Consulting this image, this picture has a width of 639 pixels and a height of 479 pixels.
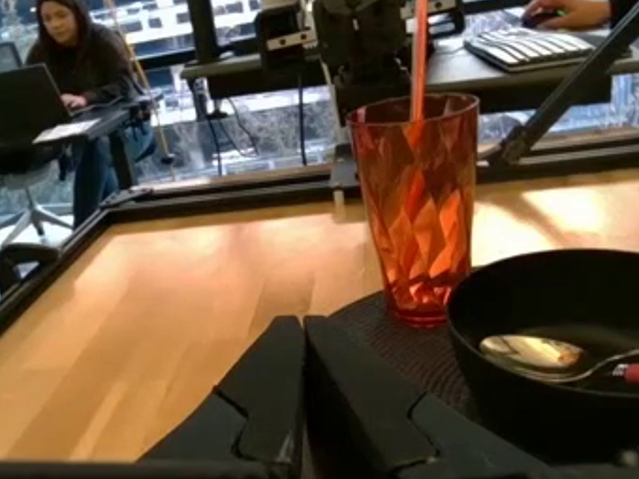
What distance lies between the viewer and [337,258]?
23.22 inches

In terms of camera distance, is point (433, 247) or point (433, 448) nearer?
point (433, 448)

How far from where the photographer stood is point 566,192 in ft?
2.235

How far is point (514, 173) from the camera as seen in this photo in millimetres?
736

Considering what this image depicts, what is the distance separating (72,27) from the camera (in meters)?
2.444

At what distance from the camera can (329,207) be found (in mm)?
730

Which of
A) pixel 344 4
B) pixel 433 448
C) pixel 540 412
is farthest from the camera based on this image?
pixel 344 4

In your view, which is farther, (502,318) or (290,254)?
(290,254)

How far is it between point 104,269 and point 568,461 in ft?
1.600

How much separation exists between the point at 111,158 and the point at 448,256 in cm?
214.5

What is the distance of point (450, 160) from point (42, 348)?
35.8 cm

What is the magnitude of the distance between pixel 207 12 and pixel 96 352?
0.867 m

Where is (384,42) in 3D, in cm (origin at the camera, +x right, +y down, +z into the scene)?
(5.6, -17.7, 55.5)

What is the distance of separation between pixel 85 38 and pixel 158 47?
2.697 ft

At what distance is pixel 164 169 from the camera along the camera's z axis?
3.164 meters

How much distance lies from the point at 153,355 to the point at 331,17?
1.118ft

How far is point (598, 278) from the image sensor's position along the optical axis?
15.43 inches

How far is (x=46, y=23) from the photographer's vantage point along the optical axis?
243.3 cm

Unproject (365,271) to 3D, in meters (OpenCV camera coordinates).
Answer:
(0.039, 0.029, 0.556)

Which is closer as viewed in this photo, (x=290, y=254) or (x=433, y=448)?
(x=433, y=448)

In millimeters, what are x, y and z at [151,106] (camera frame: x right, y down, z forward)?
(-712, -563, 2502)

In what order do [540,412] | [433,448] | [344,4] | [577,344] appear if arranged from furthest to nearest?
[344,4] > [577,344] > [540,412] > [433,448]

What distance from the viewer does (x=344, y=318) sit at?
477 mm
